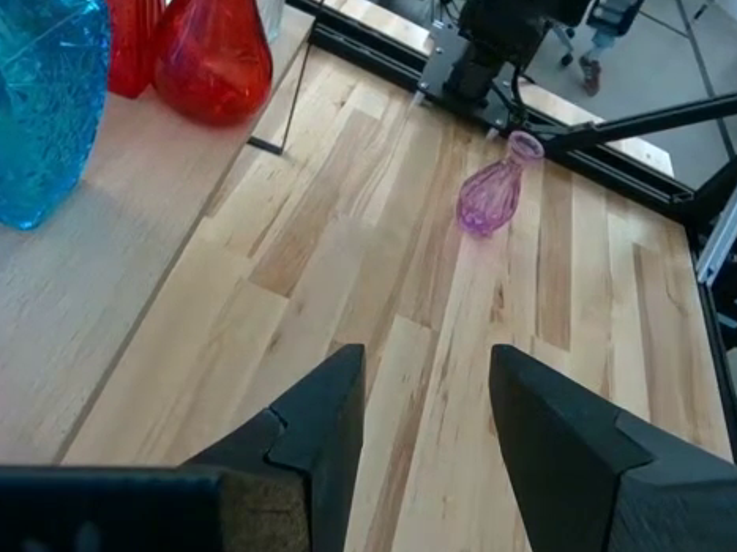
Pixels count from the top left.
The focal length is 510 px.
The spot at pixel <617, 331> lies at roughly 53.1 cm from the camera.
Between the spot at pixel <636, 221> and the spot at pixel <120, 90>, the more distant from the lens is the spot at pixel <636, 221>.
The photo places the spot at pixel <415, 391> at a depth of 41.2 cm.
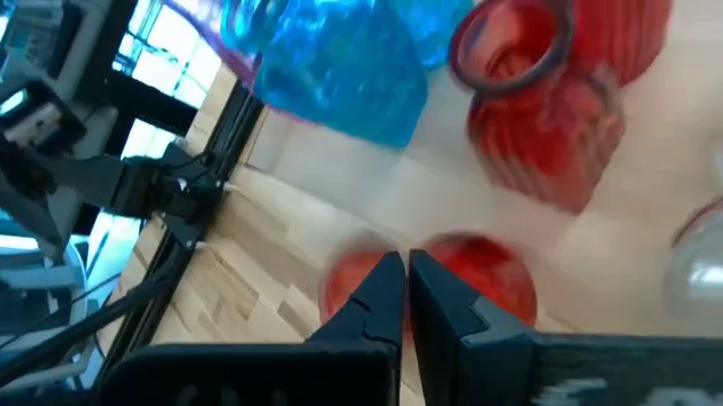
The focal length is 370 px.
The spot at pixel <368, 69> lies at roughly 18.2 cm from the camera.
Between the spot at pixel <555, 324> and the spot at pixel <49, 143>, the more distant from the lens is the spot at pixel <49, 143>.
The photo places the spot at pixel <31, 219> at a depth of 20.9 cm.
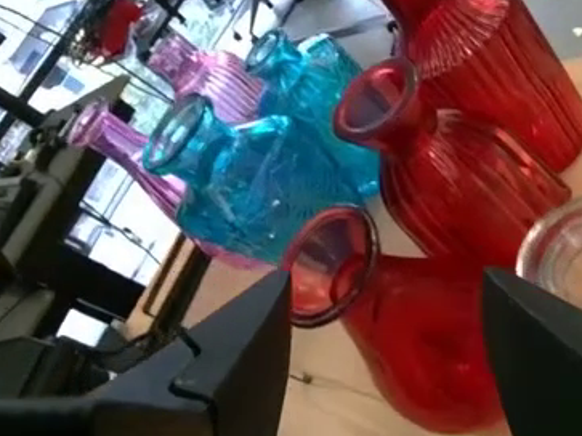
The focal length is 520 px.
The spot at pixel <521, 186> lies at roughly 19.8 cm from the camera.
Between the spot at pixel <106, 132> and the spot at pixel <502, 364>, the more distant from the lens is the spot at pixel <106, 132>.
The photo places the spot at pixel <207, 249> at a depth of 37.5 cm.
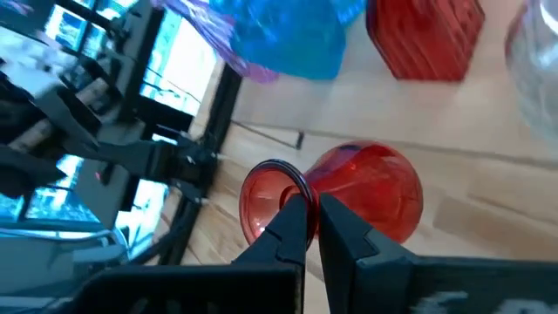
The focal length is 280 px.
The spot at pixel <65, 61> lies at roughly 27.5 cm from the camera.
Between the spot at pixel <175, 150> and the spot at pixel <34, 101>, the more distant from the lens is the spot at pixel <175, 150>.
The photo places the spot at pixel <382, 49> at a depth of 20.0 cm.
